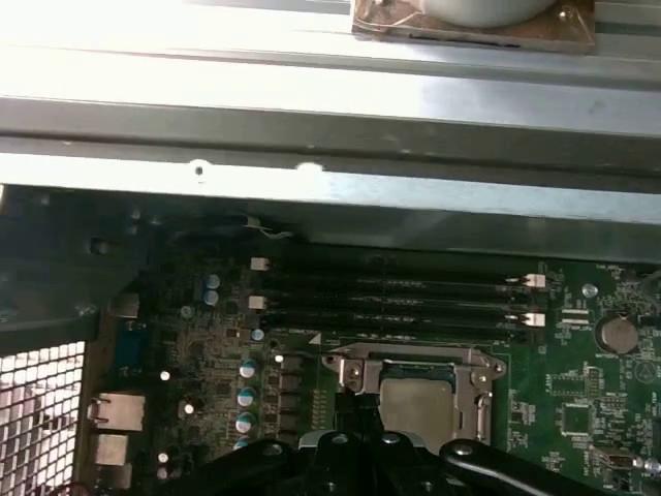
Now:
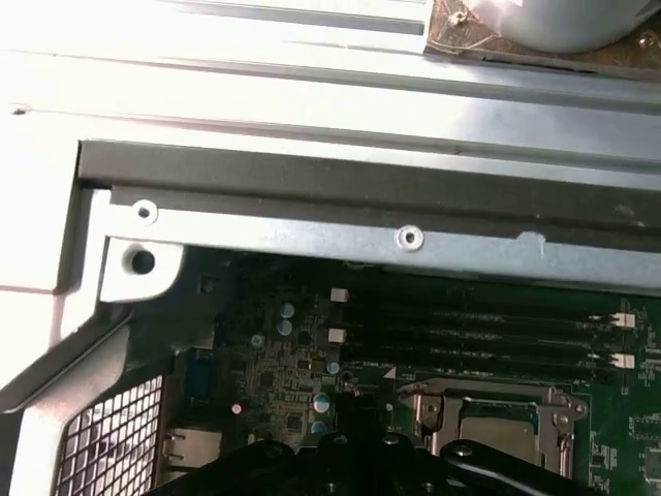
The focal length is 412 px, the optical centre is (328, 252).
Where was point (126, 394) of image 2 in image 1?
[34, 354]
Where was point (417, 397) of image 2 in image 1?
[341, 361]
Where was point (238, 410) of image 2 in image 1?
[166, 377]
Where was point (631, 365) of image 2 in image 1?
[542, 323]
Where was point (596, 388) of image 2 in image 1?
[515, 348]
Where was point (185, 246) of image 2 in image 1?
[5, 185]
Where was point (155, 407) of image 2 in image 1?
[76, 371]
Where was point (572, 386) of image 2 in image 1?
[492, 347]
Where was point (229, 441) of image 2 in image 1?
[158, 406]
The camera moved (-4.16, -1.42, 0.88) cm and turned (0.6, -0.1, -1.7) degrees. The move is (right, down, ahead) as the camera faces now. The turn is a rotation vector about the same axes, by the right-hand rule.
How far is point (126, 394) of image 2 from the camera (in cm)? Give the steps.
In image 1: (34, 354)
Lens distortion: small
Corrected for the turn = (34, 354) rotated by (-0.6, 0.1, 1.7) degrees = (31, 350)
Parallax in x = 31 - 126 = -95 px
Pixels from centre = 31 - 328 = -297 px
Depth = (focal length * move right - pixels from centre * move ahead) / parallax = (412 * (-4.16) - (-297) * 0.88) / (-95) = (-1713.92 - (-261.36)) / (-95) = -1452.56 / (-95) = 15.3 cm
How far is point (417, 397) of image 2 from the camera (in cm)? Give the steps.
In image 1: (341, 361)
Lens distortion: small
Corrected for the turn = (341, 361) rotated by (-0.6, 0.1, 1.7) degrees = (338, 366)
Parallax in x = 338 - 417 = -79 px
Pixels from centre = 338 - 328 = 10 px
Depth = (focal length * move right - pixels from centre * move ahead) / parallax = (412 * (-4.16) - 10 * 0.88) / (-79) = (-1713.92 - 8.8) / (-79) = -1722.72 / (-79) = 21.8 cm
